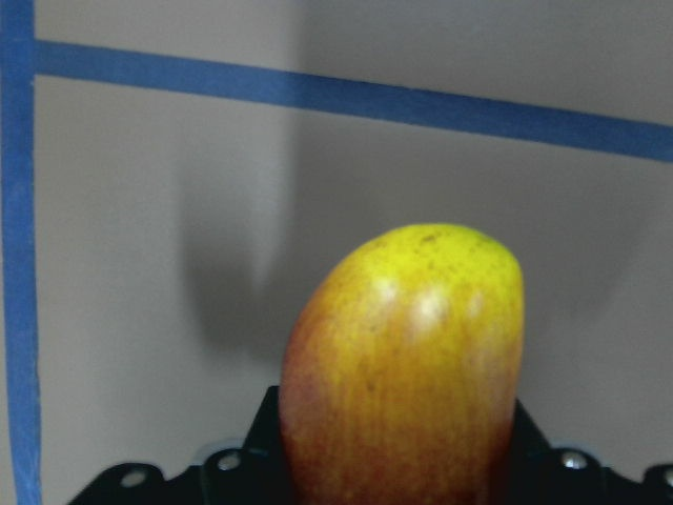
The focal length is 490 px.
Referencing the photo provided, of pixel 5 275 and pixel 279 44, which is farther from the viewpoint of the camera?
pixel 5 275

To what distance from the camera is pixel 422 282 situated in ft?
0.403

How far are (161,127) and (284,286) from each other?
0.062m

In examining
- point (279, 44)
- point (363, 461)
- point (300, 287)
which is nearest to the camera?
point (363, 461)

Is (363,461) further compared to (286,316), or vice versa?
(286,316)

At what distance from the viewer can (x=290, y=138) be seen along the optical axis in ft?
0.486

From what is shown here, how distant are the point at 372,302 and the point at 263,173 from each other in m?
0.057

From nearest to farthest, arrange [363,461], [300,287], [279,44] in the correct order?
1. [363,461]
2. [279,44]
3. [300,287]

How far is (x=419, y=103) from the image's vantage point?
14.4 cm

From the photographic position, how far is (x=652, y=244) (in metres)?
0.159

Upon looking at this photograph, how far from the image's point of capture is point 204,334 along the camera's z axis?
0.168m

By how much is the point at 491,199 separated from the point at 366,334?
0.064 metres

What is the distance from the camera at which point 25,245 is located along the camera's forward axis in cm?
16.2

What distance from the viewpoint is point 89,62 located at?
0.476 ft

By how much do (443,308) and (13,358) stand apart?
15.2cm

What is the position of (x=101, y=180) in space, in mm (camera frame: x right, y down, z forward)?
(-76, -22, 153)

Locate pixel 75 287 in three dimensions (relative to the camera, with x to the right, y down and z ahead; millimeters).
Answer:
(-90, 12, 163)

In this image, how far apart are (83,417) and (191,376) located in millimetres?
44

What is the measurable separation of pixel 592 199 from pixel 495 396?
0.242ft

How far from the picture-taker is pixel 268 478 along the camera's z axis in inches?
4.17

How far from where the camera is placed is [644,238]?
15.8 centimetres

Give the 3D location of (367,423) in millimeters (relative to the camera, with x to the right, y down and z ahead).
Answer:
(5, 41, 116)
